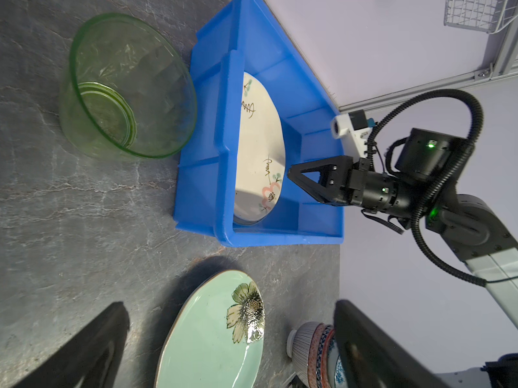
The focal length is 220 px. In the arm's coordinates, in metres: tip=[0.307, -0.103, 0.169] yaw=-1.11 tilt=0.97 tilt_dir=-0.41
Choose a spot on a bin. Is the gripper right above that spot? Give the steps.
Bin: at (204, 134)
Spot straight below the gripper: (94, 263)
Offset right in the picture ~ 0.081 m
Offset up in the picture ~ 0.121 m
Picture right, in the arm's axes = (cos(yaw), sin(yaw)) = (cos(-1.11), sin(-1.11)) = (0.445, -0.896)
Picture up, in the arm's axes = (-sin(yaw), cos(yaw)) = (0.896, 0.445)
Move = offset right * picture right + offset up * picture up = 0.081 * (0.445, -0.896) + 0.121 * (0.896, 0.445) = (0.144, -0.019) m
Target = tip + move = (0.307, -0.103) + (0.144, -0.019) = (0.451, -0.122) m
Distance to move = sqrt(0.144**2 + (-0.019)**2) = 0.145 m
Lined up (within 0.02 m)? 0.145 >= 0.02, so no
